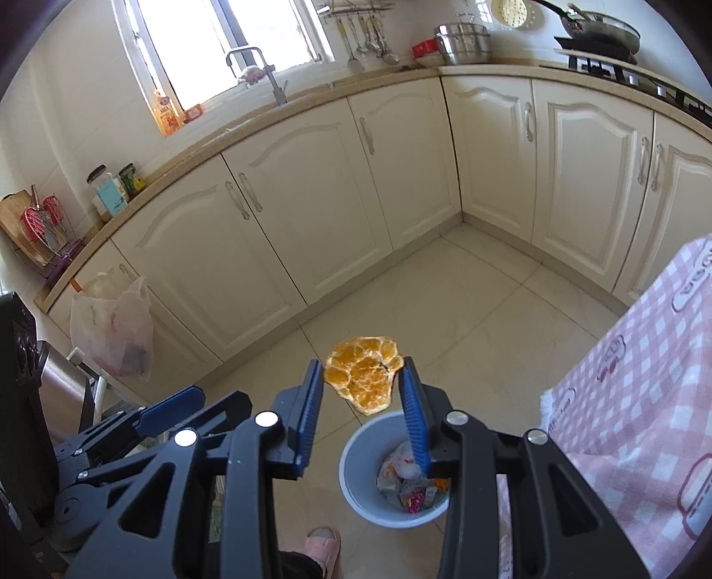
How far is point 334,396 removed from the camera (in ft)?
2.838

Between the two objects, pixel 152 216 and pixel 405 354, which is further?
pixel 405 354

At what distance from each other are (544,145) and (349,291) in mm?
942

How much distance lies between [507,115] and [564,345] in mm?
796

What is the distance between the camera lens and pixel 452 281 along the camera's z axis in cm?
104.8

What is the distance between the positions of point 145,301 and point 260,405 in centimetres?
54.6

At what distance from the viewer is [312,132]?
2.330ft

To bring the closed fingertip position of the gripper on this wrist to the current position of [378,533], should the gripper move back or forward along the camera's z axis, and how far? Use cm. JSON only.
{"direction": "forward", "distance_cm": 39.8}

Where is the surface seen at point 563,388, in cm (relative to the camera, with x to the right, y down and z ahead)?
(29.9, 13.1, 30.3)

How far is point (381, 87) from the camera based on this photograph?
712 mm

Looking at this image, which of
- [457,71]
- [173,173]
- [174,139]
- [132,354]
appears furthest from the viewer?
[174,139]

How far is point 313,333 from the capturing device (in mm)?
1076

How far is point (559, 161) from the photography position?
61.7 cm

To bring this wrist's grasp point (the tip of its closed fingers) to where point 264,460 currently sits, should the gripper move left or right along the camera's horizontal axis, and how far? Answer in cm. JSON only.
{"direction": "left", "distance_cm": 2.7}

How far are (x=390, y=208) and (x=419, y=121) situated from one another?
369 mm

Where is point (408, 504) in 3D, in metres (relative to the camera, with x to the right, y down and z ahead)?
(0.122, 0.503, 0.524)

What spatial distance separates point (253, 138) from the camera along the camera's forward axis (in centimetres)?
63.3

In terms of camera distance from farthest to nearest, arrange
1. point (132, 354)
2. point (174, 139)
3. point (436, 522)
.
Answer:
1. point (174, 139)
2. point (132, 354)
3. point (436, 522)

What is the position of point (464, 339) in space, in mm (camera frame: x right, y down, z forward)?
(354, 136, 864)

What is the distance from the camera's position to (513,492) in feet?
0.183

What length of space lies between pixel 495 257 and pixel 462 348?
1.548ft

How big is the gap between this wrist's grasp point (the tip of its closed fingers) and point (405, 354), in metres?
0.795

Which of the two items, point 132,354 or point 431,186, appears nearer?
point 132,354

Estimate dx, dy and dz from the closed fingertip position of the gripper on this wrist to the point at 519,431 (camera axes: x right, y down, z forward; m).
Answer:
(0.445, 0.333, 0.474)

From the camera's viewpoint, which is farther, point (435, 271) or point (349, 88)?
point (435, 271)

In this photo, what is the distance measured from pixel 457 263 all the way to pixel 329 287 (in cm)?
54.5

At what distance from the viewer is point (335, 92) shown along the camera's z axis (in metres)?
0.659
